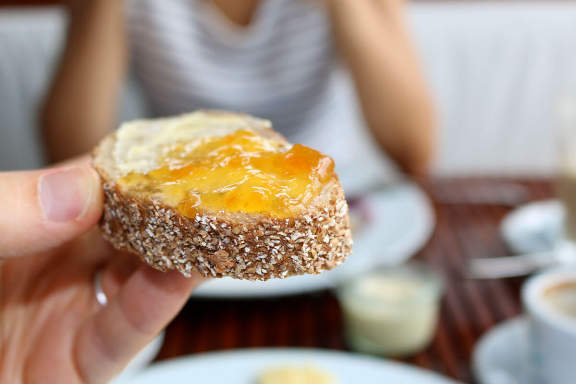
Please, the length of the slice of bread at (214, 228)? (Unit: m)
about 0.078 metres
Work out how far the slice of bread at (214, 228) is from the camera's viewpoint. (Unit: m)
about 0.226 metres
